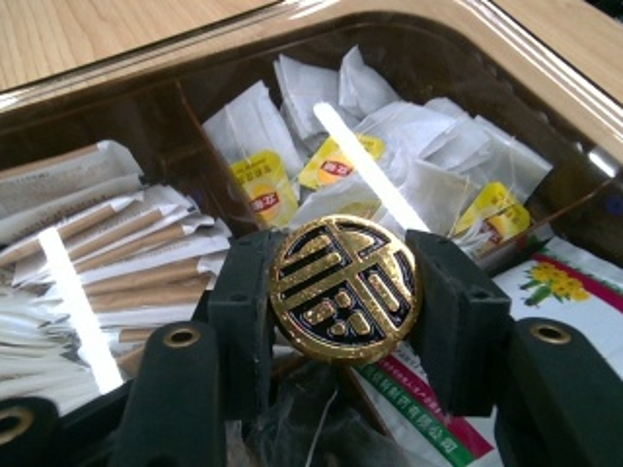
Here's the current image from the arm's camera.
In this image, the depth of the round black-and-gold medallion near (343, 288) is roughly 90 millimetres.
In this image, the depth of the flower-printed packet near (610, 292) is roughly 155 millimetres.
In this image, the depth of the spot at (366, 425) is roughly 112 millimetres.
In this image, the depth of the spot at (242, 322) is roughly 71 millimetres.
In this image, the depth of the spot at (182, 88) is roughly 176 millimetres.
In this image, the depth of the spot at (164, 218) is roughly 164 millimetres.
